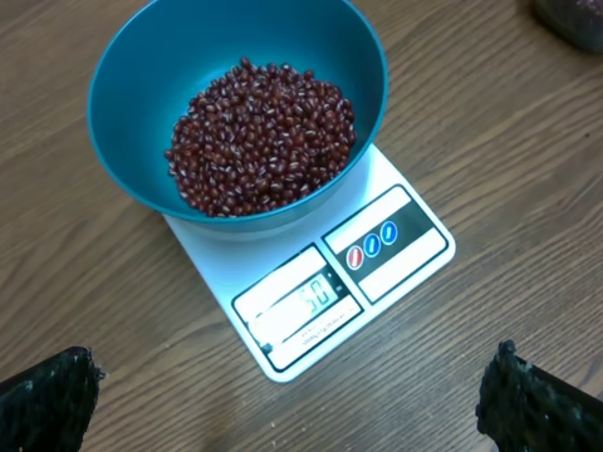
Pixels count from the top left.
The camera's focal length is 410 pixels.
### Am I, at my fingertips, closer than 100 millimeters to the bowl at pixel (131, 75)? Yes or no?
no

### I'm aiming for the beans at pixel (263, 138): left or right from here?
My answer: left.

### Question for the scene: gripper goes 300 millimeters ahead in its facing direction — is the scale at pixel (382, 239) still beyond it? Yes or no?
no

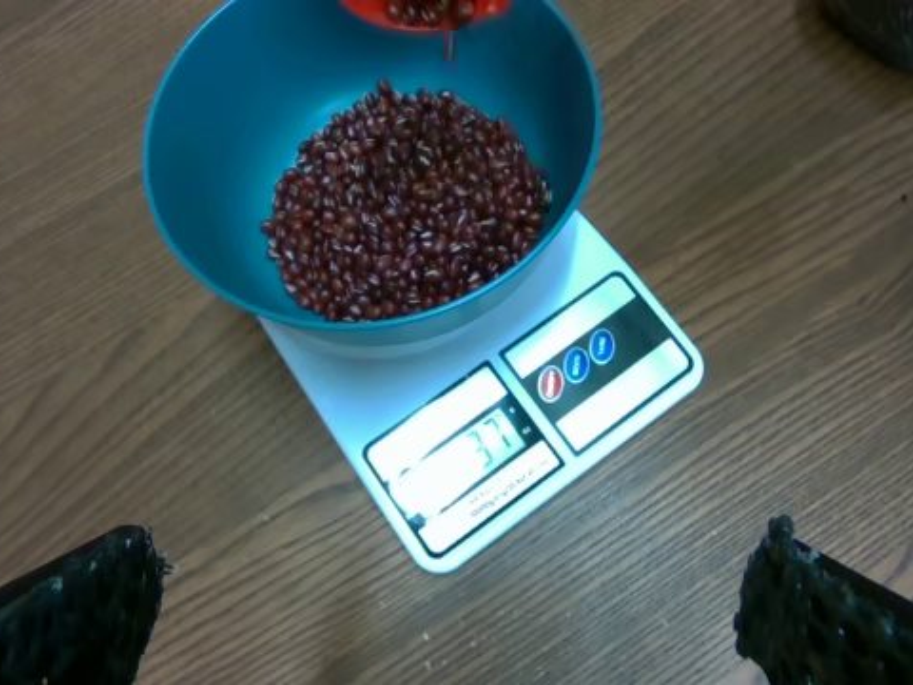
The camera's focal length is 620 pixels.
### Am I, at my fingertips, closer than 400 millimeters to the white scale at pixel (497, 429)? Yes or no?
yes

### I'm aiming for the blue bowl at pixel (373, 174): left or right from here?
My answer: left.

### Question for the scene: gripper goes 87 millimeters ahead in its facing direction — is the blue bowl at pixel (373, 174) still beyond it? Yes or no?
yes

